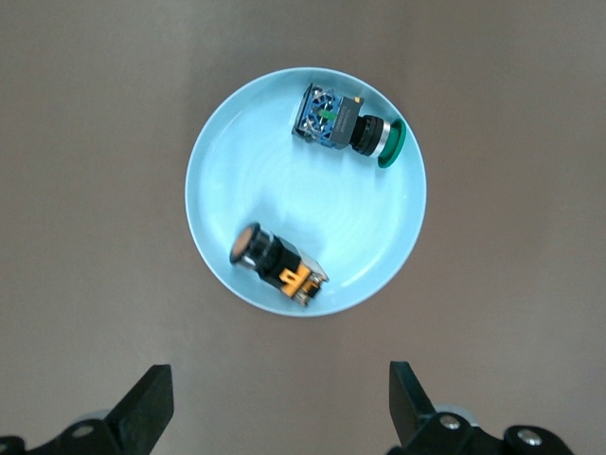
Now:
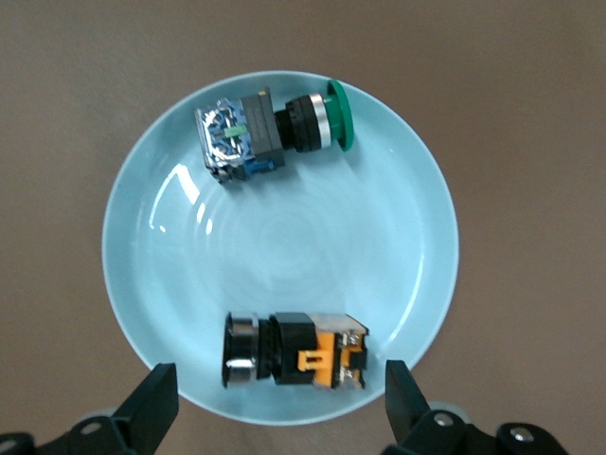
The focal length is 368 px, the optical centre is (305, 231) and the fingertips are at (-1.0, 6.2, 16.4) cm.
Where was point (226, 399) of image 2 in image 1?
[223, 269]
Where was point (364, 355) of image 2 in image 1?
[316, 291]
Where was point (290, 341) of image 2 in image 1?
[284, 260]
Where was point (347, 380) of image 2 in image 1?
[299, 298]
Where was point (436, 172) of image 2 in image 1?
[421, 212]
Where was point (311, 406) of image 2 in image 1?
[266, 299]
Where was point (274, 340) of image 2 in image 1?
[275, 254]
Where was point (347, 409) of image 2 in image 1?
[285, 313]
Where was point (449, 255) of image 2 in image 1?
[393, 264]
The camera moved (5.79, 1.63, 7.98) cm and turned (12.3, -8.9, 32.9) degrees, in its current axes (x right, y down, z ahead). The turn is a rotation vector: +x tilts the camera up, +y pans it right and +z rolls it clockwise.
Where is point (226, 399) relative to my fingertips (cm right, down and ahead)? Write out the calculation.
In image 1: (223, 269)
Lens distortion: small
Without the rotation = (223, 269) rotated by (-12.3, 8.9, -32.9) degrees = (333, 371)
Disparity in x = 333 - 226 = 107 px
Pixels from centre = 333 - 305 = 28 px
Depth = (focal length × move right - pixels from centre × move ahead) / disparity = (368 × 5.79 - 28 × 7.98) / 107 = (2130.72 - 223.44) / 107 = 1907.28 / 107 = 17.8 cm
Right of the camera = (x - centre x) × depth / focal length = (226 - 305) × 17.8 / 368 = -3.8 cm
Down from the camera = (y - centre y) × depth / focal length = (399 - 231) × 17.8 / 368 = 8.1 cm
From the fingertips = (right, down, depth) - fingertips = (-3.8, 8.1, 17.8) - (-1.0, 6.2, 16.4) = (-2.8, 1.9, 1.4) cm
Between the fingers? no
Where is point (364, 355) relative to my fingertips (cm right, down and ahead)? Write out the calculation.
In image 1: (316, 291)
Lens distortion: small
Without the rotation = (316, 291) rotated by (-12.3, 8.9, -32.9) degrees = (430, 340)
Disparity in x = 430 - 364 = 66 px
Pixels from centre = 430 - 305 = 125 px
Depth = (focal length × move right - pixels from centre × move ahead) / disparity = (368 × 5.79 - 125 × 7.98) / 66 = (2130.72 - 997.5) / 66 = 1133.22 / 66 = 17.2 cm
Right of the camera = (x - centre x) × depth / focal length = (364 - 305) × 17.2 / 368 = 2.8 cm
Down from the camera = (y - centre y) × depth / focal length = (355 - 231) × 17.2 / 368 = 5.8 cm
From the fingertips = (right, down, depth) - fingertips = (2.8, 5.8, 17.2) - (-1.0, 6.2, 16.4) = (3.8, -0.4, 0.8) cm
Between the fingers? maybe
